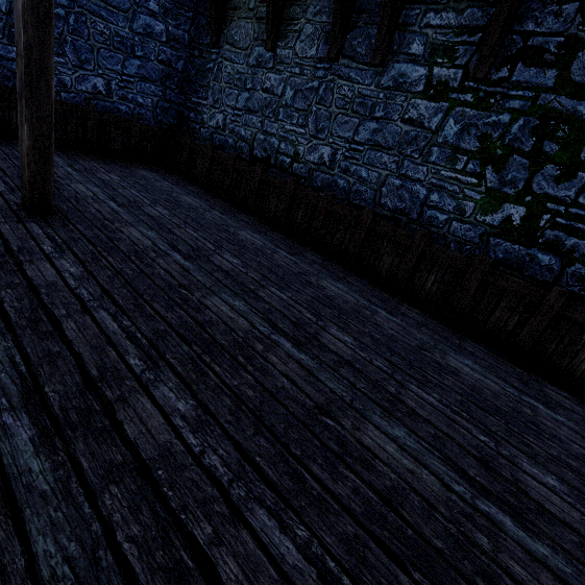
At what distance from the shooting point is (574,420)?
11.5 ft

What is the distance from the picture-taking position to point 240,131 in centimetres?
808

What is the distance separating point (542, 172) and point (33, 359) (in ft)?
19.1

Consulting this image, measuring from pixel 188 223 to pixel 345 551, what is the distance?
5.11 m

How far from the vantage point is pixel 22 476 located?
4.86 feet

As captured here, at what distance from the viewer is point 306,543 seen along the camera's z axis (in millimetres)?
1589

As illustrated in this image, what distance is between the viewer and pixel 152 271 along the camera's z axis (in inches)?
144

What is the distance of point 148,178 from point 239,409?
706 cm

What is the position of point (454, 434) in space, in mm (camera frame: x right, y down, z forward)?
(1314, 1161, 2698)

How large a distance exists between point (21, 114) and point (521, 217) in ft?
20.6

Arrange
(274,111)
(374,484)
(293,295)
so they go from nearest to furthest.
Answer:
1. (374,484)
2. (293,295)
3. (274,111)

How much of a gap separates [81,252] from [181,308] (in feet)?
4.46

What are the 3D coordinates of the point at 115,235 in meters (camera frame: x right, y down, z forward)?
(-2.25, -0.72, 4.24)

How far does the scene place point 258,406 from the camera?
7.60 feet

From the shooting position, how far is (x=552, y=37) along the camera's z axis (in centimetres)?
428

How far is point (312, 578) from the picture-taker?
1.47 meters

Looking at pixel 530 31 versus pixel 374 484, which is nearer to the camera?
pixel 374 484

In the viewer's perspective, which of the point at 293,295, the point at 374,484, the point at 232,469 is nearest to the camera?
the point at 232,469

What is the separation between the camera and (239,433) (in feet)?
6.75

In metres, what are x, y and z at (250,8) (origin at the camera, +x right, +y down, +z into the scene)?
(-0.92, -6.16, 7.45)

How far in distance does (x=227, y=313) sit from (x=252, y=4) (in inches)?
299

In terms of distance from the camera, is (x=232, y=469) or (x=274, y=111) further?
(x=274, y=111)

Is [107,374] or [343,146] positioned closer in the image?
[107,374]
